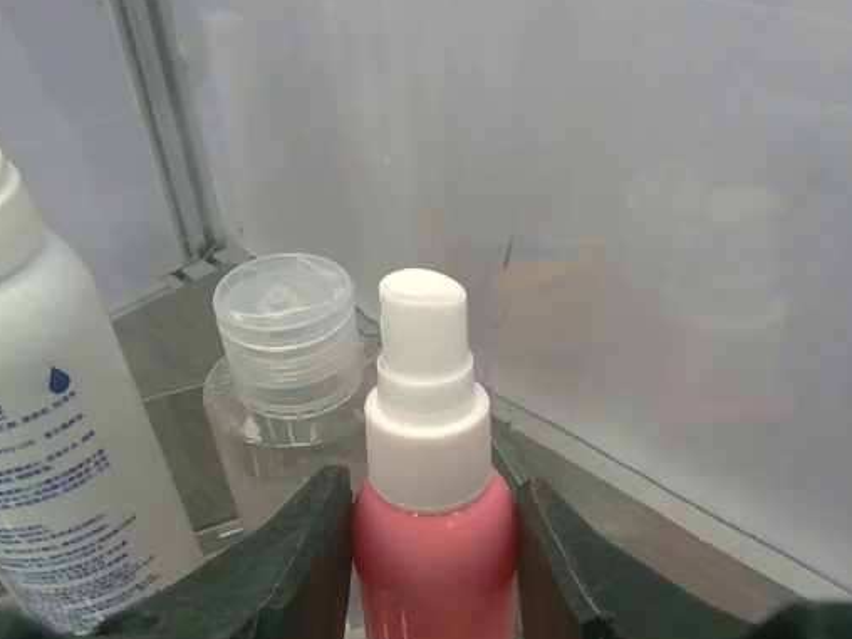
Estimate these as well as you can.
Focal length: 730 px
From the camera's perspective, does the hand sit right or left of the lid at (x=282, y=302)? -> right
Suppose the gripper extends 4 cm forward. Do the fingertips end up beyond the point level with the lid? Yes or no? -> Yes.
